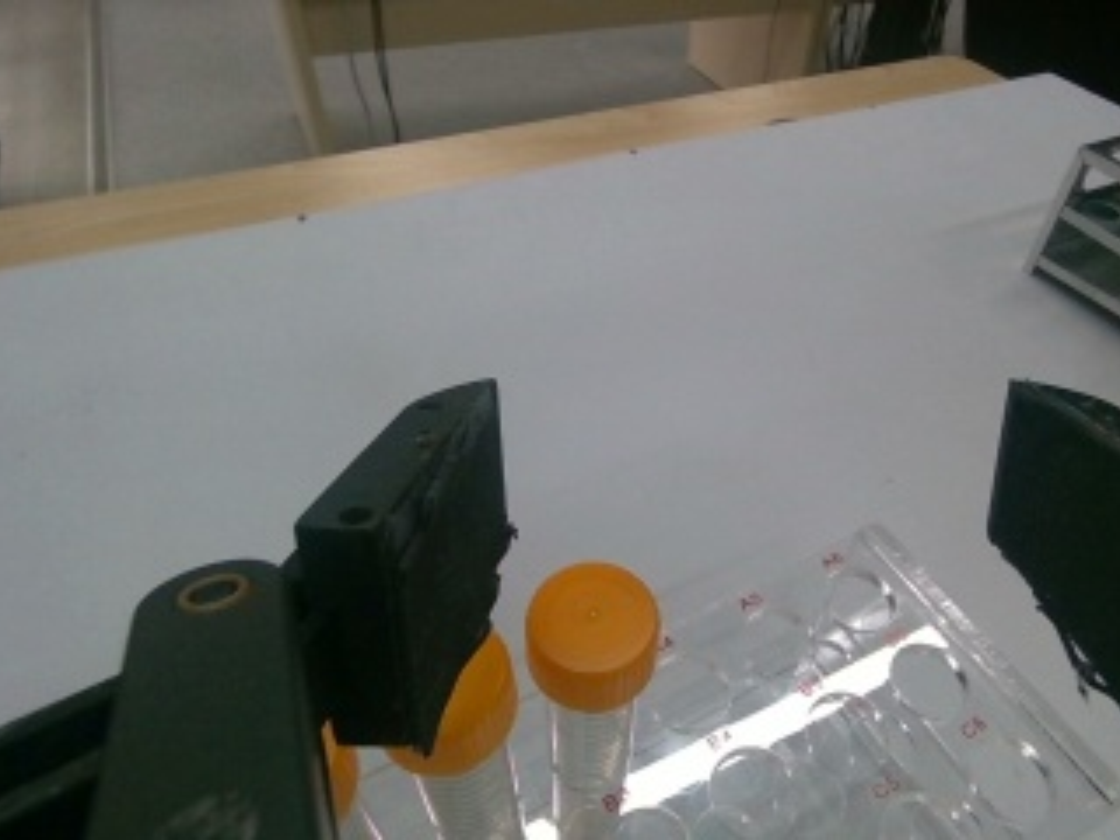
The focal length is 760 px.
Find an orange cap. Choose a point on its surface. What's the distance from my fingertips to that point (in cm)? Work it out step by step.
Where the fingertips would meet: pixel (739, 433), depth ≈ 11.2 cm
Orange cap: pixel (593, 610), depth ≈ 11.8 cm
Forward = object depth − fingertip depth = 11.8 − 11.2 = 0.6 cm
Right of the fingertips ≈ -2.2 cm
Down from the fingertips ≈ 2.7 cm
Total distance = √(forward² + right² + down²) = √(0.6² + (-2.2)² + 2.7²) = 3.5 cm
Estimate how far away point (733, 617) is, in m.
0.177
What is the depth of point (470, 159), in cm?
49.6
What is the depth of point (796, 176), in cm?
47.6
